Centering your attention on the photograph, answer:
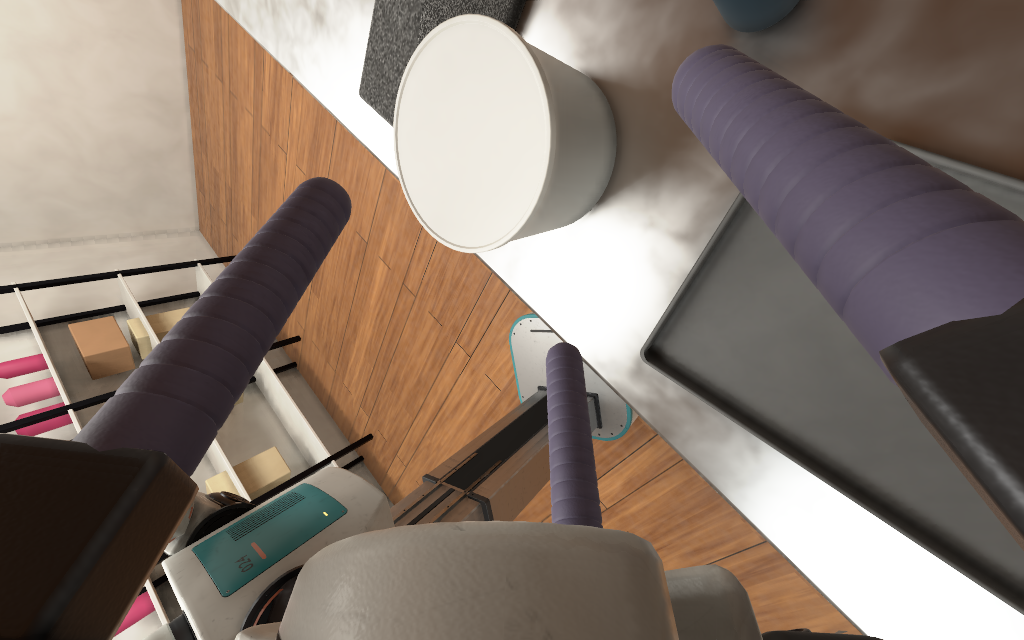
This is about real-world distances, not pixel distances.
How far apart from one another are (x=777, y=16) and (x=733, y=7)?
0.205 feet

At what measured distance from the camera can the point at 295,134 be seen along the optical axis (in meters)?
2.614

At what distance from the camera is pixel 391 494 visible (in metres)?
3.292

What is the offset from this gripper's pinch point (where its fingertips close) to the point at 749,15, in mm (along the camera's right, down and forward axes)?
(197, -226, 184)

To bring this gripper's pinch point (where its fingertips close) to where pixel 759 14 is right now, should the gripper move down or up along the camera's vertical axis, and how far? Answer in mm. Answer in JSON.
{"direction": "up", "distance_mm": 227}

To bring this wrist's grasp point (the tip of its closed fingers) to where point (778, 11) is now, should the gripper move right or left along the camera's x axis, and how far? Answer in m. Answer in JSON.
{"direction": "right", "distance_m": 0.225}

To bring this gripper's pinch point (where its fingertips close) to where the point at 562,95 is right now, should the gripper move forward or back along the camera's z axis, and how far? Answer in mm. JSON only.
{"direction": "forward", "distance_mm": 221}

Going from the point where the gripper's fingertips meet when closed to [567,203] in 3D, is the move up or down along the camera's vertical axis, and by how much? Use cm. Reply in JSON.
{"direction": "up", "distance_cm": 9.9}

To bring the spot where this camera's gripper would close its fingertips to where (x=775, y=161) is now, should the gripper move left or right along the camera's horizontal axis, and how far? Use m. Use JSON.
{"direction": "right", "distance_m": 0.035}

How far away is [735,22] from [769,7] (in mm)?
32

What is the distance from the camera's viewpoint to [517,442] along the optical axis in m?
1.170

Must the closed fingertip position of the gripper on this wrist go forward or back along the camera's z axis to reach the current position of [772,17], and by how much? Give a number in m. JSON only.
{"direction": "forward", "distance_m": 0.196}

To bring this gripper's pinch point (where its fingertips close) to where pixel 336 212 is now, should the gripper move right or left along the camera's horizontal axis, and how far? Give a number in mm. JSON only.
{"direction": "left", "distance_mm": 57}

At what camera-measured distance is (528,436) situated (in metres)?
1.194

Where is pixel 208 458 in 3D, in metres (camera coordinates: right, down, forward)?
(-2.379, 1.086, 2.975)

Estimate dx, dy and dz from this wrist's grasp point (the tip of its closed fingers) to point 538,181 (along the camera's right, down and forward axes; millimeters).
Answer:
(20, -98, 219)

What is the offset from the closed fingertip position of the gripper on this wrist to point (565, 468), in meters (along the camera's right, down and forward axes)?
(0.014, 0.084, -0.004)

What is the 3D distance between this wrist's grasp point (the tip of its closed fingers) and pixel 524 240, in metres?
0.460

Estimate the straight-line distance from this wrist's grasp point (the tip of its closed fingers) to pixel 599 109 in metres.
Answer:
0.366

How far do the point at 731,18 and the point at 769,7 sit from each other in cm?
3.0
